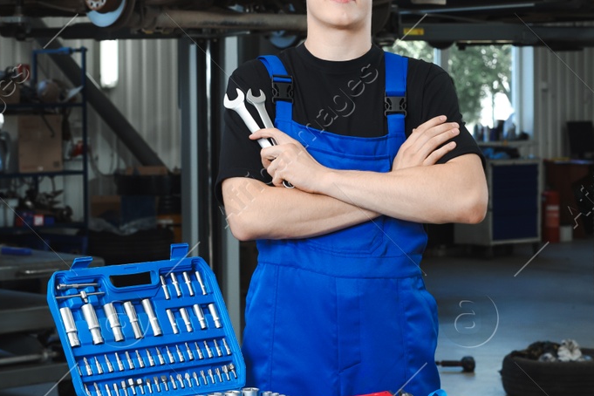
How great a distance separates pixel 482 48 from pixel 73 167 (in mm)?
5803

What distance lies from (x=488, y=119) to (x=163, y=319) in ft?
43.9

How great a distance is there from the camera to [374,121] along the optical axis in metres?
2.23

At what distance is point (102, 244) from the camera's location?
10036mm

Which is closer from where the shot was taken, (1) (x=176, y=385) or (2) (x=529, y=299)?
(1) (x=176, y=385)

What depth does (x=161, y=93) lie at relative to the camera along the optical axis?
11860 millimetres

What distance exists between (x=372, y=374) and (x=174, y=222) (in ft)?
27.1

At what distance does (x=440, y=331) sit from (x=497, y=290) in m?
1.95

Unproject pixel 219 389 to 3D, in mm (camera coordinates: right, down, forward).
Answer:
(-127, 313, 2155)

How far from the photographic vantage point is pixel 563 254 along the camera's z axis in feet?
40.6

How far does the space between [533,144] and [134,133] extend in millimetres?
5463

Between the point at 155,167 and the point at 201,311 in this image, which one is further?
the point at 155,167

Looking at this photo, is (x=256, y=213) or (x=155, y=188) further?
(x=155, y=188)

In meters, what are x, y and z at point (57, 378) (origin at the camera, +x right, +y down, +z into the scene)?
(-1.07, 0.81, 5.86)

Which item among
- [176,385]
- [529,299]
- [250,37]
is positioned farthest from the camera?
[529,299]

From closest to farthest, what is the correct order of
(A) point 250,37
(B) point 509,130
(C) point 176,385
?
(C) point 176,385, (A) point 250,37, (B) point 509,130

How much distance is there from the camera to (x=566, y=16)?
24.5ft

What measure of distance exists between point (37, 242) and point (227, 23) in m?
5.56

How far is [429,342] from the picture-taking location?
7.11 feet

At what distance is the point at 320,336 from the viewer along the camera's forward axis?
2130 mm

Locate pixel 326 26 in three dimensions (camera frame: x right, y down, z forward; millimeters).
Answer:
(50, -287, 2174)

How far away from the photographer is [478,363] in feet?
22.8

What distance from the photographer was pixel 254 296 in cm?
221
